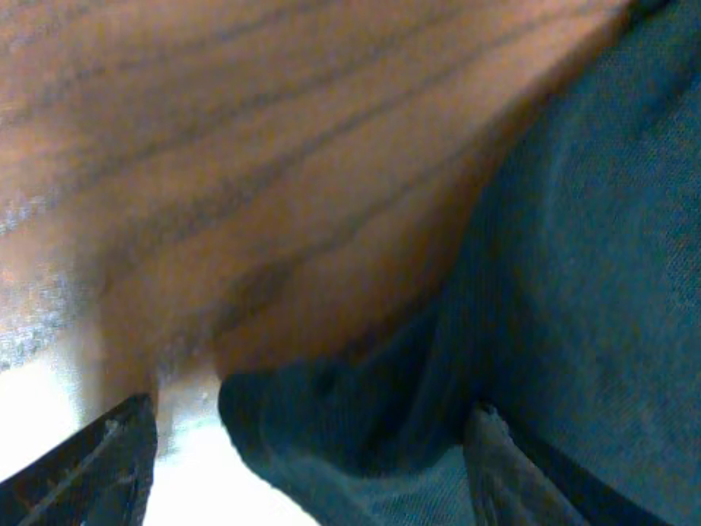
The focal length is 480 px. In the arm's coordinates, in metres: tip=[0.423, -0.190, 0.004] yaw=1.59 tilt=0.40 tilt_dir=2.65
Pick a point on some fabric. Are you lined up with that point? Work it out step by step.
Fabric: at (599, 328)
Where the gripper would land: (305, 425)
Error right in the image: about 0.067 m
Error up in the image: about 0.019 m
Image right, in the arm's axes = (cos(yaw), sin(yaw)) = (cos(1.59), sin(1.59)) = (-0.019, 1.000)
Image up, in the arm's axes = (-sin(yaw), cos(yaw)) = (-1.000, -0.019)
Move = error right * image right + error up * image up = 0.067 * (-0.019, 1.000) + 0.019 * (-1.000, -0.019) = (-0.020, 0.067) m
Goal = tip + move = (0.423, -0.190) + (-0.020, 0.067) = (0.403, -0.123) m
Distance to move = sqrt((-0.020)^2 + 0.067^2) = 0.070 m
Lined up (within 0.02 m)? 0.070 >= 0.02, so no
